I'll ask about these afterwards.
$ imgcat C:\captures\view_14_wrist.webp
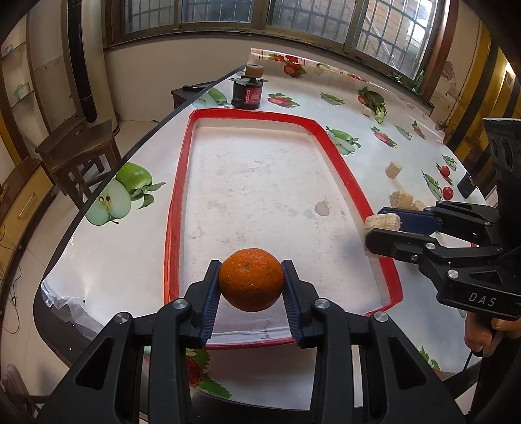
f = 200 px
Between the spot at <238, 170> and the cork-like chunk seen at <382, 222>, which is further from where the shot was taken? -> spot at <238, 170>
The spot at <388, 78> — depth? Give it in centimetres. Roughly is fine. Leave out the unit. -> 89
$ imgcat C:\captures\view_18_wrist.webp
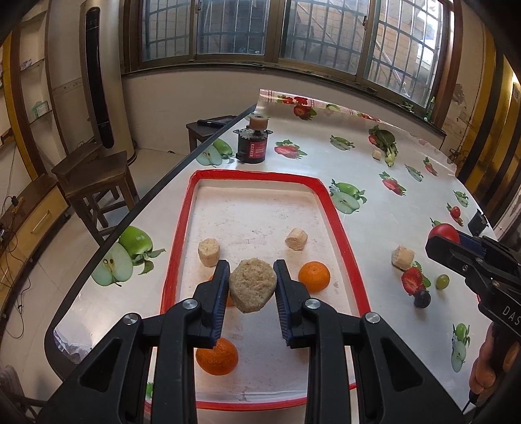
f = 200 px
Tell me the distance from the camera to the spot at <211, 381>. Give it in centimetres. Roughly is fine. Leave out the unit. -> 14
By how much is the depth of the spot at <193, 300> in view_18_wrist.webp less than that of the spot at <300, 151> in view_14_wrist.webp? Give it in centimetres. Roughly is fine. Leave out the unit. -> 21
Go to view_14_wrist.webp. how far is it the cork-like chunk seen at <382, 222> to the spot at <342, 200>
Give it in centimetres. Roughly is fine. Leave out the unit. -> 12
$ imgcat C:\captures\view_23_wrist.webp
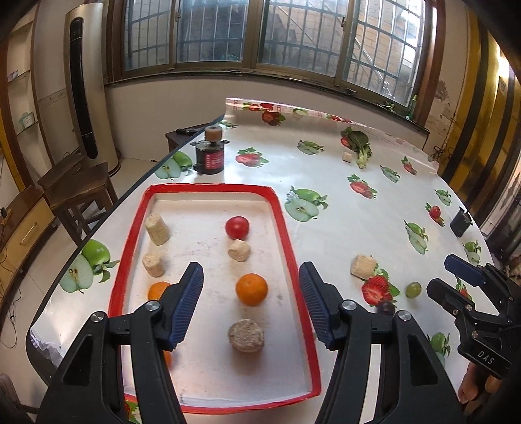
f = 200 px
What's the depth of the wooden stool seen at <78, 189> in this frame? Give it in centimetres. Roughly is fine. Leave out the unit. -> 74
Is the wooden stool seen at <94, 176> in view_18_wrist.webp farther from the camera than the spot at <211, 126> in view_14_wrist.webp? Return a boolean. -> true
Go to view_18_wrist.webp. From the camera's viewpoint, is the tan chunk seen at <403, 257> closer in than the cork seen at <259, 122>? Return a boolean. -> true
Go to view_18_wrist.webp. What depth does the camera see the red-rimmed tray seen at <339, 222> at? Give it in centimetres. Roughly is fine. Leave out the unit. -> 25
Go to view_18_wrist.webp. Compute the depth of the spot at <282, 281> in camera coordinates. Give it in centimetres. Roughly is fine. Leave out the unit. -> 10
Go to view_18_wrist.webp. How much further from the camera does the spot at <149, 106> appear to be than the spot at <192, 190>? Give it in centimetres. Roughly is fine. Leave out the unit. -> 122
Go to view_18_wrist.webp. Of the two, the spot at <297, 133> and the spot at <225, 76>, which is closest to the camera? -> spot at <297, 133>
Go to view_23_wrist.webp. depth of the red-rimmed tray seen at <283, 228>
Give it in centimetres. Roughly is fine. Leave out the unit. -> 27
